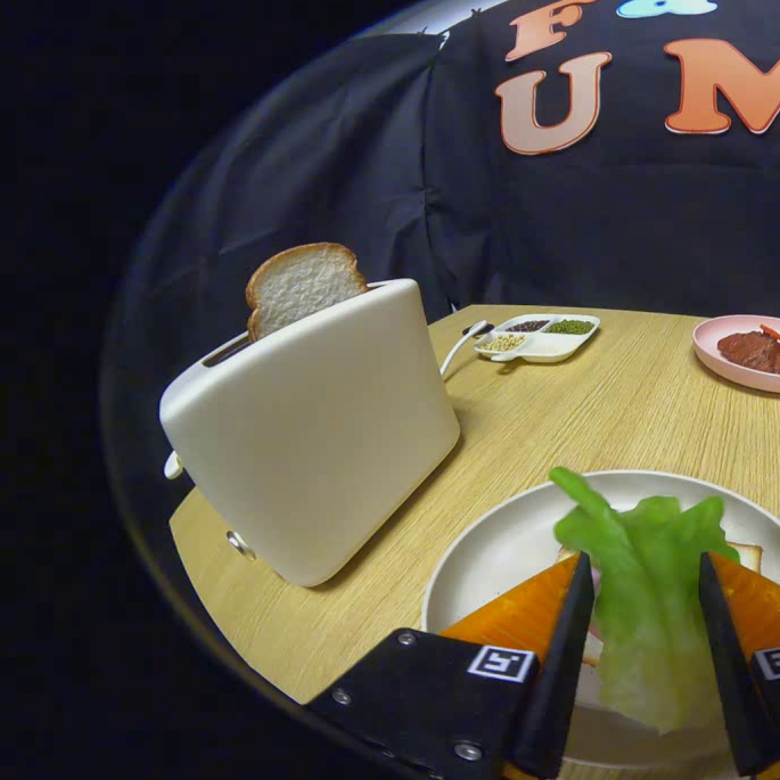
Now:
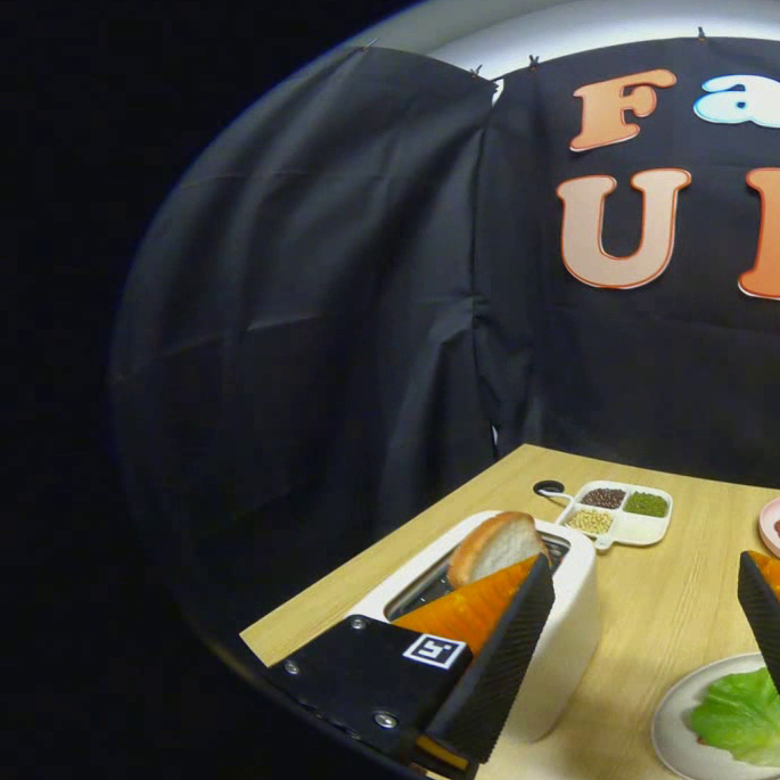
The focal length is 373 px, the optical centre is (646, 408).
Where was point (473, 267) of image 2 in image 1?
[424, 166]
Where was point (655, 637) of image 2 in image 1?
[529, 442]
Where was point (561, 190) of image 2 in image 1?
[498, 90]
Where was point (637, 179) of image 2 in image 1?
[563, 66]
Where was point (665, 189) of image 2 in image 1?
[588, 68]
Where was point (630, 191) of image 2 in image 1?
[558, 77]
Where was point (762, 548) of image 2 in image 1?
[696, 368]
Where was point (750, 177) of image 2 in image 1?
[668, 47]
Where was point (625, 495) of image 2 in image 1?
[550, 323]
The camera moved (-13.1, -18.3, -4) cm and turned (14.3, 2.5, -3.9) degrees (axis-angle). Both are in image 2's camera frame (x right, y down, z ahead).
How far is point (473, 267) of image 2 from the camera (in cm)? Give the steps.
Match in image 1: (424, 166)
Lens distortion: too large to triangulate
Depth ≈ 83.9 cm
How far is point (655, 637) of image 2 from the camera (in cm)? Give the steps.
Match in image 1: (529, 442)
Lens distortion: too large to triangulate
Depth ≈ 33.6 cm
